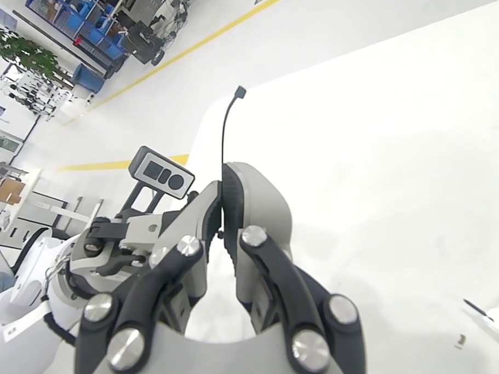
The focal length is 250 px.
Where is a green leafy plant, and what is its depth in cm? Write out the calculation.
Position in the image: (7, 45)
Endpoints: (19, 64), (30, 40)
Size in pixels = √((30 - 19)² + (64 - 40)²) = 26 px
Actual size ≈ 49.5 cm
Depth = focal length · actual size / size in pixels = 250 · 49.5 / 26 = 476.0 cm
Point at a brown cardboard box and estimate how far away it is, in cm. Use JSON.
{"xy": [7, 192], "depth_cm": 236.0}
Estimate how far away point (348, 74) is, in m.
0.409
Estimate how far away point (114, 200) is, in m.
2.508
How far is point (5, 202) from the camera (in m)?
2.297
